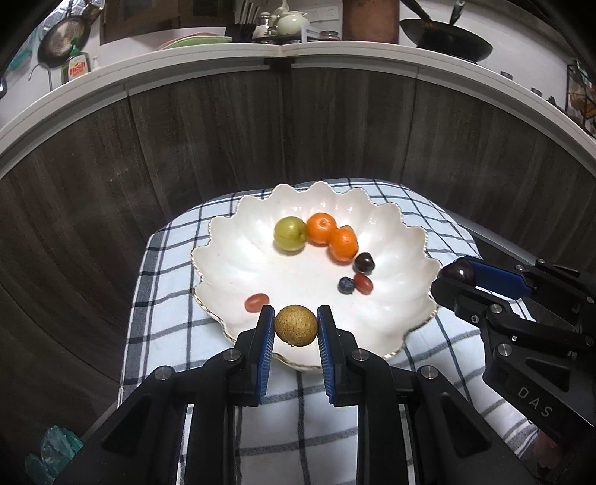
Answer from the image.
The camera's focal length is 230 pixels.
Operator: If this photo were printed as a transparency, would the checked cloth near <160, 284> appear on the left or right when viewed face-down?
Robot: right
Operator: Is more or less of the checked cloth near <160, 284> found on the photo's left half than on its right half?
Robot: more
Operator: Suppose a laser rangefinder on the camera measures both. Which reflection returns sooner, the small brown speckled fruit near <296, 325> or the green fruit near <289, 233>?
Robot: the small brown speckled fruit
